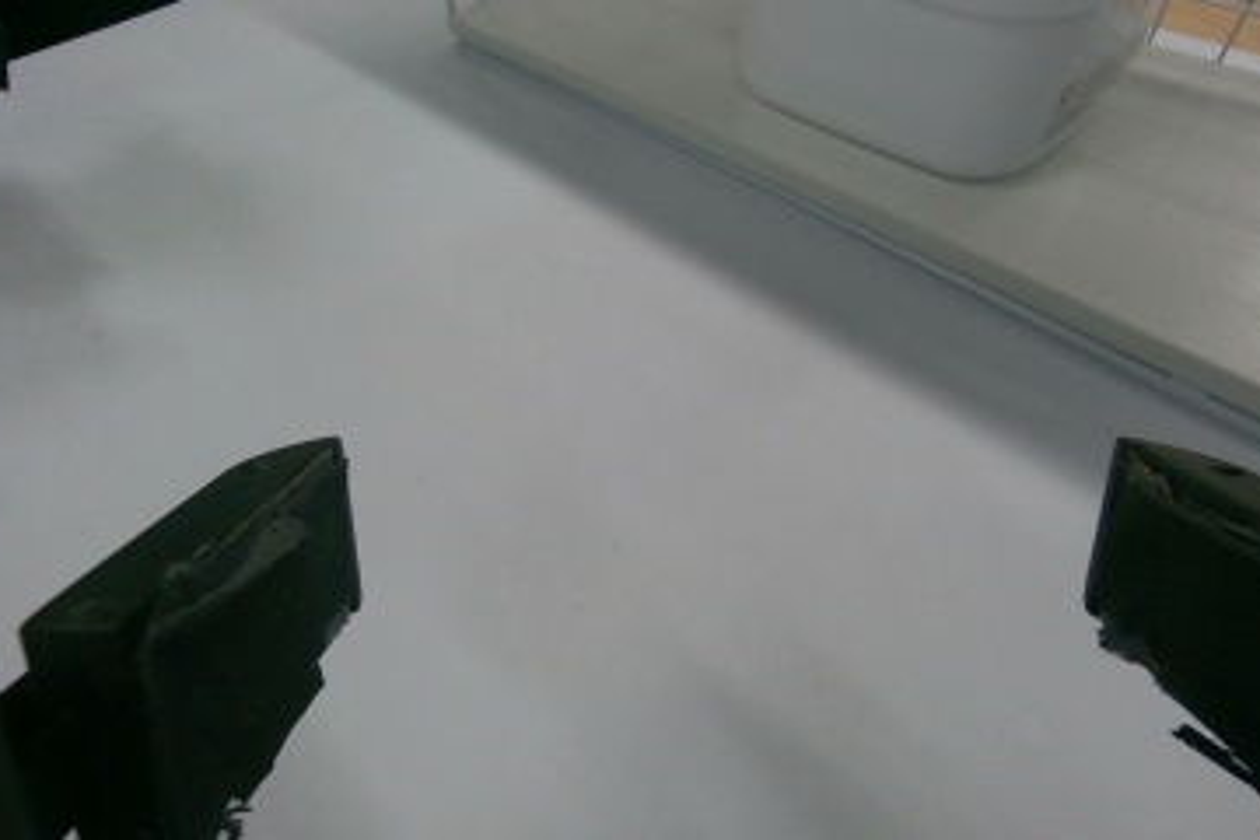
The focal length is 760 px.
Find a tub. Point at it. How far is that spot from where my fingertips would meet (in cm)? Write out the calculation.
Where the fingertips would meet: pixel (713, 463), depth ~ 11.2 cm
Tub: pixel (943, 82), depth ~ 22.3 cm
Forward = object depth - fingertip depth = 22.3 - 11.2 = 11.1 cm
Right of the fingertips ~ 7.7 cm
Down from the fingertips ~ -10.6 cm
Distance = sqrt(forward**2 + right**2 + down**2) = sqrt(11.1**2 + 7.7**2 + (-10.6)**2) = 17.2 cm
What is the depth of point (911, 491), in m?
0.196
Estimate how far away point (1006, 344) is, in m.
0.224
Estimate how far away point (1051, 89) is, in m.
0.214
